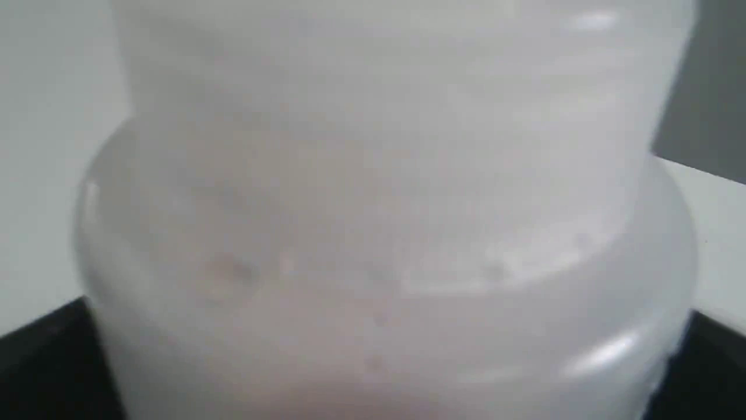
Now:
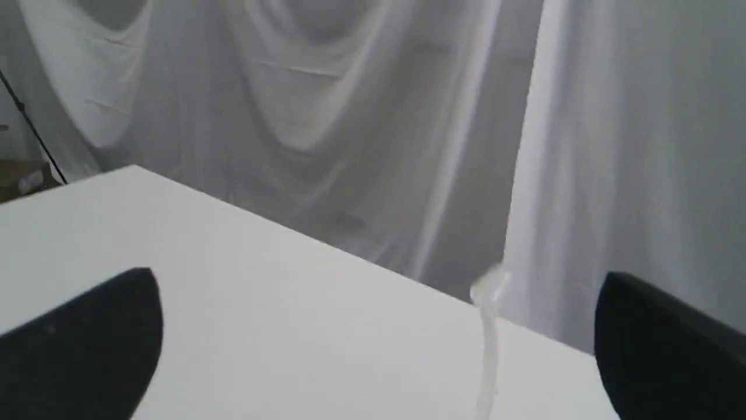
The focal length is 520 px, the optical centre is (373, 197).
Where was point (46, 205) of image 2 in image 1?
out of view
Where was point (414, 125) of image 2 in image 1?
out of view
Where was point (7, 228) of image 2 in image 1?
out of view
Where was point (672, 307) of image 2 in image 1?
on the gripper
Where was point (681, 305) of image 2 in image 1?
on the gripper
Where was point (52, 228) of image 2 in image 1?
out of view
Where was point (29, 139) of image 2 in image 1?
out of view
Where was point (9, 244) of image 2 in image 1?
out of view
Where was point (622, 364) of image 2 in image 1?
on the gripper
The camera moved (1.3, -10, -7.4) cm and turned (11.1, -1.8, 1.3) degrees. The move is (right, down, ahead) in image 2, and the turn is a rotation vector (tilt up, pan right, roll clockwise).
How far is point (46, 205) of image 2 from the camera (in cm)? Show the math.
Match in image 1: out of view, so can't triangulate
Depth ≈ 62.8 cm
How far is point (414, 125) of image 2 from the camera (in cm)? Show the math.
Match in image 1: out of view, so can't triangulate
Depth ≈ 113.2 cm
